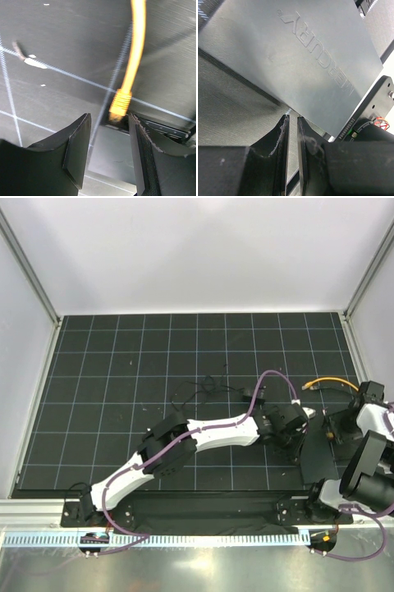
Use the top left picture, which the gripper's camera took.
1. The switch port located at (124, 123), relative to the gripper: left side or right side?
right
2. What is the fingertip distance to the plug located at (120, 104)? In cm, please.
around 2.2 centimeters
